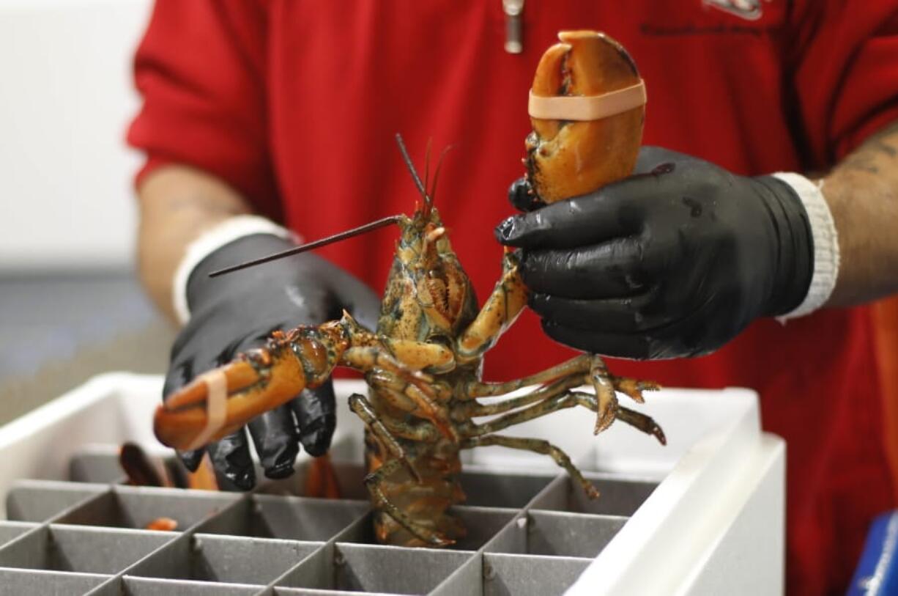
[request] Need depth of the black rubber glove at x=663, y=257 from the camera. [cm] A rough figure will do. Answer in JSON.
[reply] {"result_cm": 102}
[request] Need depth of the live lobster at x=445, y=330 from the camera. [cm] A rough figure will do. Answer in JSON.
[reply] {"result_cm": 105}
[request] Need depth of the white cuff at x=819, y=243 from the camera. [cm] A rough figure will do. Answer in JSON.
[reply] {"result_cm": 113}
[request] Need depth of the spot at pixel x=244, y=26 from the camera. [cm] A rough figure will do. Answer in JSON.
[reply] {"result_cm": 145}
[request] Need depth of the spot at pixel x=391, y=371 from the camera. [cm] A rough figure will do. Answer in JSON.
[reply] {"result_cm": 98}
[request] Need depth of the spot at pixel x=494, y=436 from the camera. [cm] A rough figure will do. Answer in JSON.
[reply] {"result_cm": 110}
